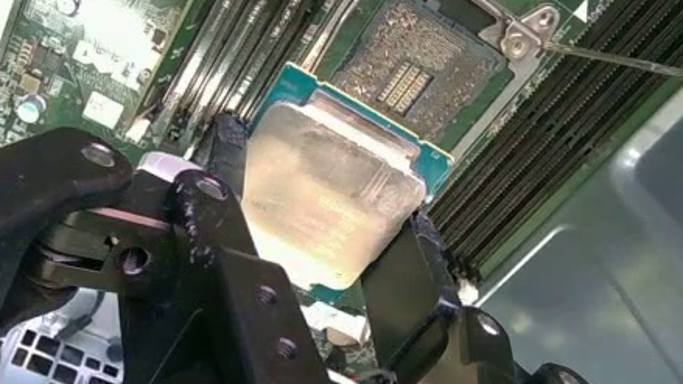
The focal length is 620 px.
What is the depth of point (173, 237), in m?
0.106
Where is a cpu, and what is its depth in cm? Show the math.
Pixel: (329, 182)
Endpoints: (246, 147), (396, 232)
Apparent size = √((396 − 246)² + (232 − 147)²) = 172 px
Real size ≈ 4.1 cm
Depth = focal length × real size / apparent size = 620 × 4.1 / 172 = 14.8 cm
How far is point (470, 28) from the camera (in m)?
0.219
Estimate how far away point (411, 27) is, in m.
0.218
